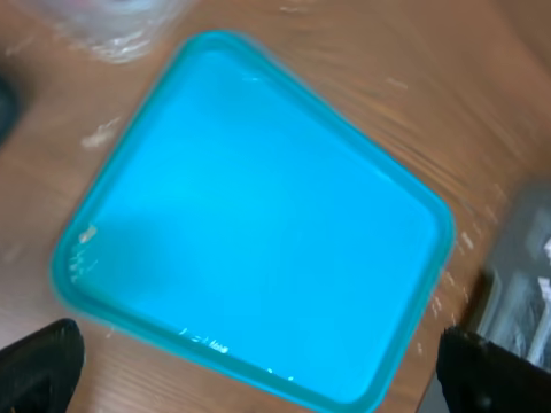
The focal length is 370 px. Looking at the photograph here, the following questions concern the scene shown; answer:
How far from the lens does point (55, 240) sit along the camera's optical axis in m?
0.317

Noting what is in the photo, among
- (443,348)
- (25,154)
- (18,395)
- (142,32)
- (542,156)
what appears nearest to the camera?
(18,395)

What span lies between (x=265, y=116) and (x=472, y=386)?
337 mm

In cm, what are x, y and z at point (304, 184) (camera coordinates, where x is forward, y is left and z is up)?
(41.3, -3.2, 2.5)

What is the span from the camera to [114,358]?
0.347m

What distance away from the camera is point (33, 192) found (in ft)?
1.008

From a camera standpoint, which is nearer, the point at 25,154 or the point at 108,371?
the point at 25,154

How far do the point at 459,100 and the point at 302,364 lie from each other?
0.397 meters

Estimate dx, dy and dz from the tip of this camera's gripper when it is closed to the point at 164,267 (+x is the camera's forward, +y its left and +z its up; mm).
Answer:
(263, 104, -26)

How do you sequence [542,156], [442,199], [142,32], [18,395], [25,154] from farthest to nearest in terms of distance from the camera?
[542,156] > [442,199] > [142,32] > [25,154] > [18,395]

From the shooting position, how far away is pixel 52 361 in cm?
8.0

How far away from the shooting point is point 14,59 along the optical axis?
0.959ft

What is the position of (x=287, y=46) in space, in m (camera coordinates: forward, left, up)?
(0.393, -0.012, 0.169)

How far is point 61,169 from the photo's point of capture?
0.314 metres

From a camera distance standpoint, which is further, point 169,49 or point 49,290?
point 169,49

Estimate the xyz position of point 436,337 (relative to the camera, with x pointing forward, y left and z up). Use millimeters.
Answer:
(528, -226, -184)

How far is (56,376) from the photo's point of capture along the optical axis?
0.082m

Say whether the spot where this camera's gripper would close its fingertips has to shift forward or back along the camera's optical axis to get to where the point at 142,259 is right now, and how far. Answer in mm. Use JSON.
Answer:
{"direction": "forward", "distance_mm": 254}

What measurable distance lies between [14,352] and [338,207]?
385mm

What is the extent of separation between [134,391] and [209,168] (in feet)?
0.760

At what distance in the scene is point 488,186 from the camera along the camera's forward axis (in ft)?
1.787

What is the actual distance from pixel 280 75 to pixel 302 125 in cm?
5.7

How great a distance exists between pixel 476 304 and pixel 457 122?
26.1 centimetres

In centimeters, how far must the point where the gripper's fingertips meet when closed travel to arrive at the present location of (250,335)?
32.6

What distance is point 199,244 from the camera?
1.212ft

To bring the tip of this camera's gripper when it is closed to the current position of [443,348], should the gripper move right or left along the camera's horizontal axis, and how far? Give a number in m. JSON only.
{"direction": "right", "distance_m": 0.047}

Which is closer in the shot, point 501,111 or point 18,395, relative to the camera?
point 18,395
